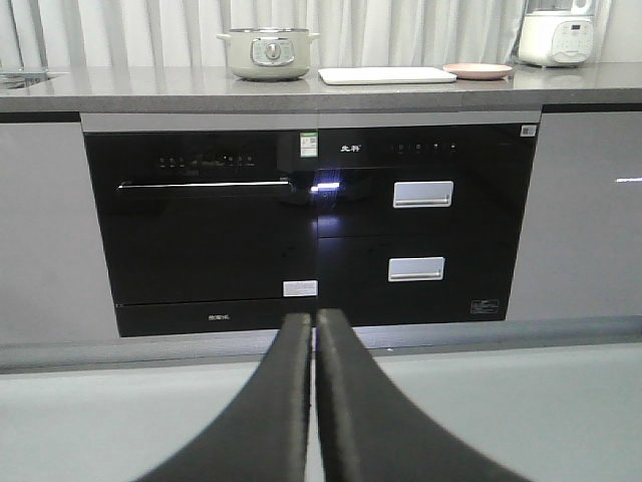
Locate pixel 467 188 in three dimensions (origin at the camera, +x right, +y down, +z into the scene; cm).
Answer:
(44.1, -8.7, 137.5)

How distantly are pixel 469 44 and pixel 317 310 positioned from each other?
3.721 ft

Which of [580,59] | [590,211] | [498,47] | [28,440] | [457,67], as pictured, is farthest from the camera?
[498,47]

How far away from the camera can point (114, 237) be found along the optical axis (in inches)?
53.12

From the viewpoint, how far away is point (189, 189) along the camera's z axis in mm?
1298

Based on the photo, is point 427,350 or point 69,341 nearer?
point 69,341

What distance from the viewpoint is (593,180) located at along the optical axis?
4.547 ft

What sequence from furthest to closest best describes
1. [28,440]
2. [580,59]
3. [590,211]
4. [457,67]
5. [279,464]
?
1. [580,59]
2. [457,67]
3. [590,211]
4. [28,440]
5. [279,464]

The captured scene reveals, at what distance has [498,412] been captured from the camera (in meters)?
1.35

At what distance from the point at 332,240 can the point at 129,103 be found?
639mm

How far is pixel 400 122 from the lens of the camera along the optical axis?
1.29 m

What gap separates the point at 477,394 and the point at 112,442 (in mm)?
987

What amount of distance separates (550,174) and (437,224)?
12.97 inches

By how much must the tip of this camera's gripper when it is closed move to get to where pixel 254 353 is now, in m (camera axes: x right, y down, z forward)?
(-0.170, 0.391, 1.436)

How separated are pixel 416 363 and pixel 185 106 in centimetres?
101.3

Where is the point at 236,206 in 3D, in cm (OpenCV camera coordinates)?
(-19.6, -3.6, 134.0)

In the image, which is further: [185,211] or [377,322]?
[377,322]

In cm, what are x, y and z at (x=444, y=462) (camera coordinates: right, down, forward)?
(1.7, 3.0, 6.1)

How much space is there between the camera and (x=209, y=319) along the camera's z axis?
4.866ft

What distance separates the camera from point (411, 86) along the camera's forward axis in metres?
1.32

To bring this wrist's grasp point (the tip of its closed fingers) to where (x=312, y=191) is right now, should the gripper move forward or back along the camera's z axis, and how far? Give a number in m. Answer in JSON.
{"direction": "forward", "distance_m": 1.224}

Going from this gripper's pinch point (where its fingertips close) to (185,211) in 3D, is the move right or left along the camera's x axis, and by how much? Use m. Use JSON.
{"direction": "left", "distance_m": 0.332}

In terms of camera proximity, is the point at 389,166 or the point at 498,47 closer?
the point at 389,166

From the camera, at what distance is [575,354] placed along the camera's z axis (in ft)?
5.15

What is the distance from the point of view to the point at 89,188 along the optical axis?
4.226 feet

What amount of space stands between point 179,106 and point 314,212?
0.45m

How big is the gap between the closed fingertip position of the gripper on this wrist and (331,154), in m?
1.21
